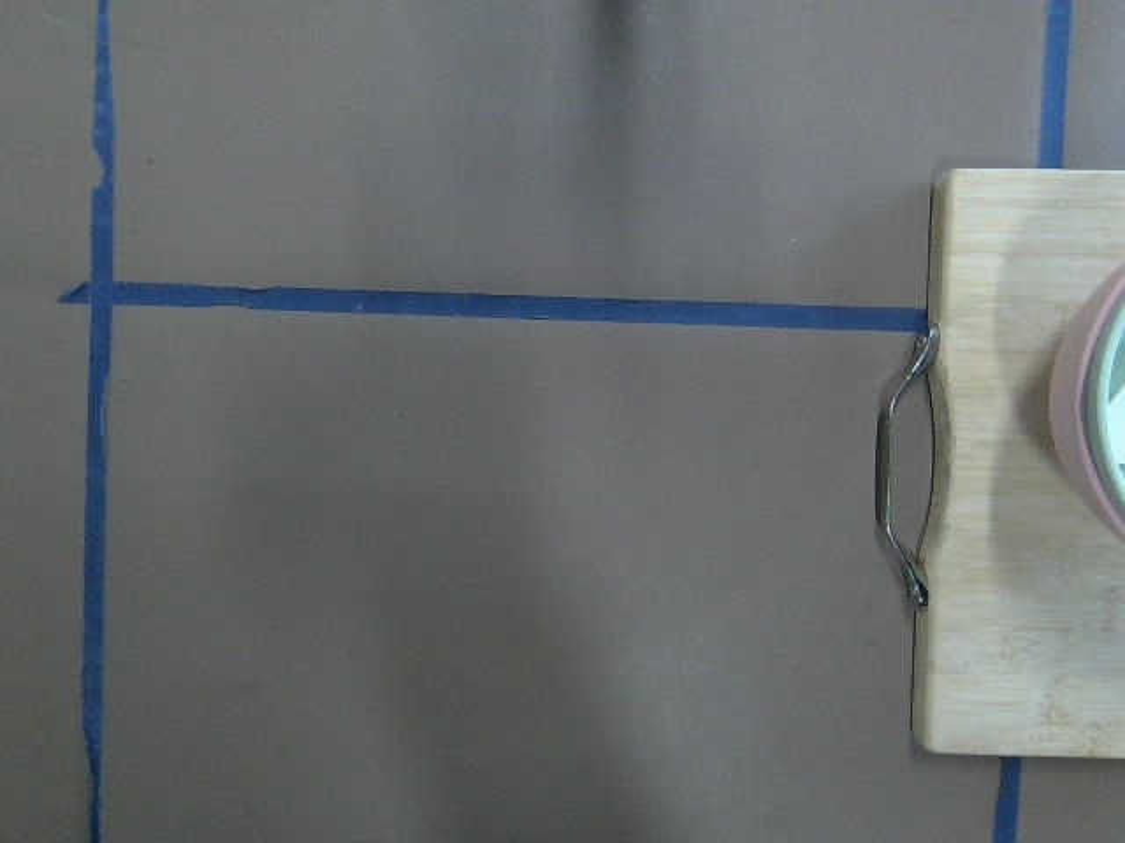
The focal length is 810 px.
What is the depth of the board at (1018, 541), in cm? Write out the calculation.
Actual span: about 23.8 cm
Edge pixels: (1018, 171), (1018, 754)
Span in the image = 754 - 171 = 583 px
Depth = focal length * actual span / span in the image = 810 * 23.8 / 583 = 33.1 cm
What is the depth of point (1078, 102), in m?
0.337
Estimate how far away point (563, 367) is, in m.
0.349
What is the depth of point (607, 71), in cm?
34.3
